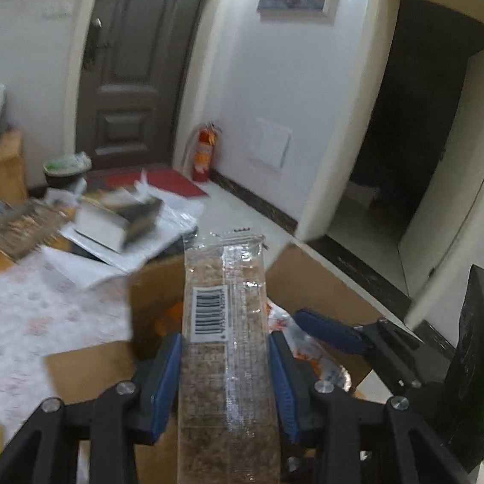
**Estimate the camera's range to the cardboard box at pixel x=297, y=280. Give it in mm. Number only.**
254

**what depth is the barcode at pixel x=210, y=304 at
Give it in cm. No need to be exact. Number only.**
13

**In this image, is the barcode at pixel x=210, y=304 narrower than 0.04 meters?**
Yep

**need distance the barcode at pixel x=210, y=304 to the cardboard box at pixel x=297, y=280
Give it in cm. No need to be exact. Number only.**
15

